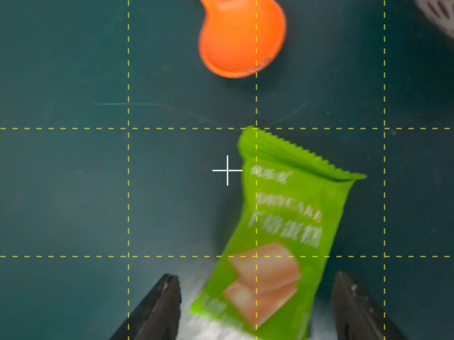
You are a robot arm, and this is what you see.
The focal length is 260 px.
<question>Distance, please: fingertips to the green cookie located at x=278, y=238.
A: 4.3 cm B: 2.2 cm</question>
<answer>B</answer>
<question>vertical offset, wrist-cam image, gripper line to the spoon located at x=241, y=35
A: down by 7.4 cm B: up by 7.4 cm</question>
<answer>B</answer>
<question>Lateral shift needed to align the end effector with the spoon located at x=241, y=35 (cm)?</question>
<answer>left by 0.4 cm</answer>
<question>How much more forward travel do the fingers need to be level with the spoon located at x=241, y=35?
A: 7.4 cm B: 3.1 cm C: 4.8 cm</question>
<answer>A</answer>
